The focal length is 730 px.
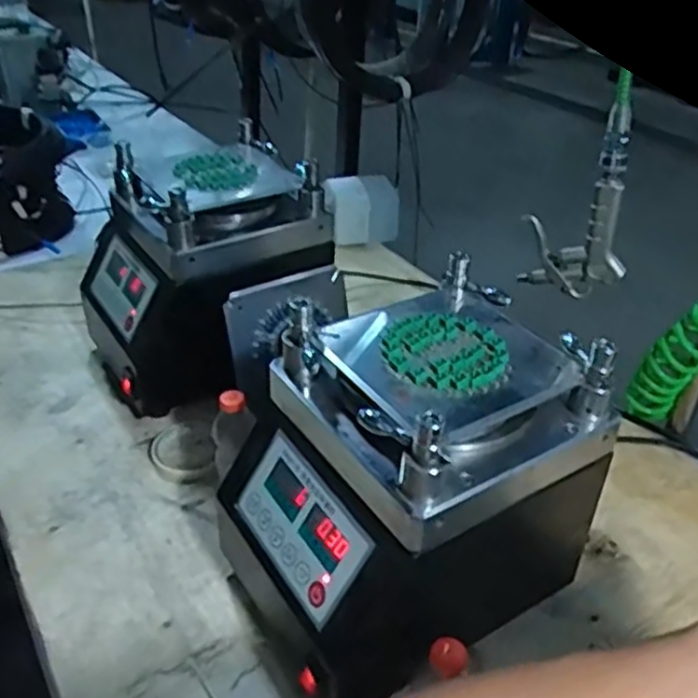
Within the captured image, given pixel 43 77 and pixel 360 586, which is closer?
pixel 360 586

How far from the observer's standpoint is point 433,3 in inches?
51.93

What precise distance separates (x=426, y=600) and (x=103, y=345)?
27.28 inches

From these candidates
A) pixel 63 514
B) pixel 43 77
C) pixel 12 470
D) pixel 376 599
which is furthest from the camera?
pixel 43 77

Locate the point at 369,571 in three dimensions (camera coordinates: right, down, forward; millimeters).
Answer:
(15, 168, 548)

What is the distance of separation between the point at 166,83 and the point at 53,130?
2.434 feet

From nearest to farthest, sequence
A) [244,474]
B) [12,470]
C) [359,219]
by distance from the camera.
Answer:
[244,474] < [12,470] < [359,219]

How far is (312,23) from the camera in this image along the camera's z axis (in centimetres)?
121.9

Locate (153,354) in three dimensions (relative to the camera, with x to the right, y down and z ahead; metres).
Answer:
(-0.239, 0.006, 0.887)

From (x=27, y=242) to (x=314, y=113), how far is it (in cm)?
69.4

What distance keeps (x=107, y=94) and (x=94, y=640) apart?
2.017 m

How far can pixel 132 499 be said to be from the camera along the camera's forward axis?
841 millimetres

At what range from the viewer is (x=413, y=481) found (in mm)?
510

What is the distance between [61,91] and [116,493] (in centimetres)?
176.1

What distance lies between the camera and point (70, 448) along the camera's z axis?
2.928 ft

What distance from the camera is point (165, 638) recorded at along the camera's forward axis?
2.249 ft

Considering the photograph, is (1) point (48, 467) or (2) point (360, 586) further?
(1) point (48, 467)

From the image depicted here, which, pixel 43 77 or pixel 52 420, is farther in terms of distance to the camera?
pixel 43 77

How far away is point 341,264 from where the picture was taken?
138.0cm

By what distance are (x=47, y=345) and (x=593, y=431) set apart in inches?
33.44

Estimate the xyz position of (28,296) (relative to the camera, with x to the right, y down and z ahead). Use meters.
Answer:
(-0.548, -0.090, 1.240)

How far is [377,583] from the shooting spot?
0.537m

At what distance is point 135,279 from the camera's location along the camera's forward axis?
0.908m
